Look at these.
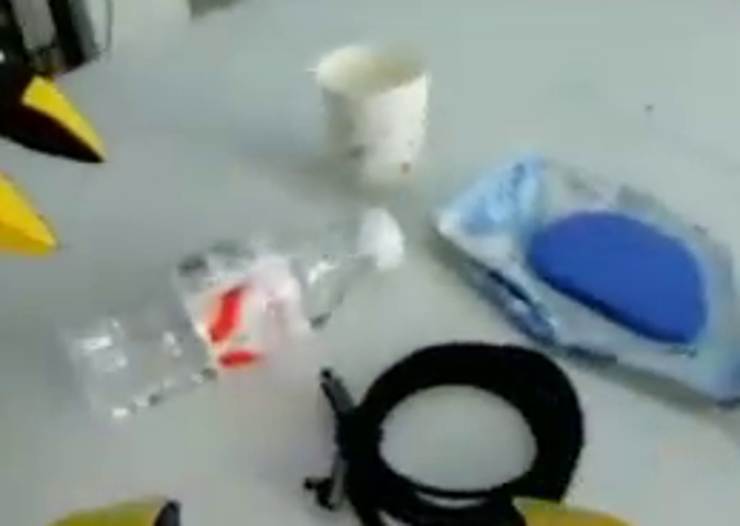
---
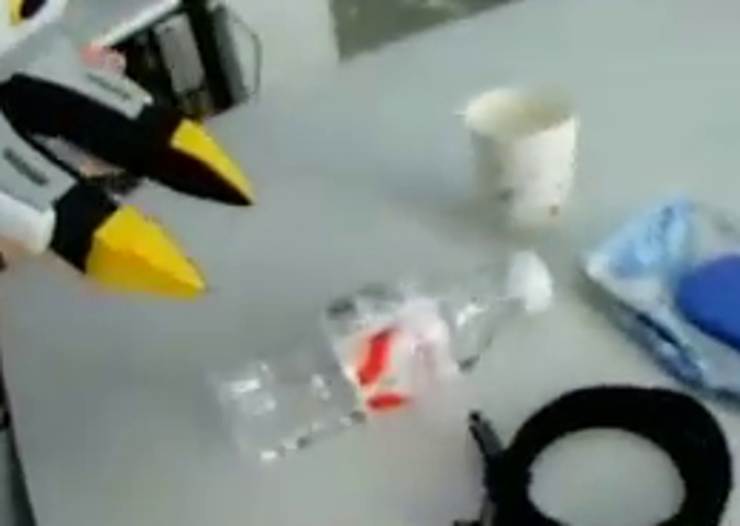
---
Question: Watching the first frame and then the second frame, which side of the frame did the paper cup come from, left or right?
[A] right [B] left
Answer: [B]

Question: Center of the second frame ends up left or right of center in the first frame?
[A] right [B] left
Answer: [B]

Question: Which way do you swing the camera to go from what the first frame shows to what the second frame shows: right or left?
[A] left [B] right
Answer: [A]

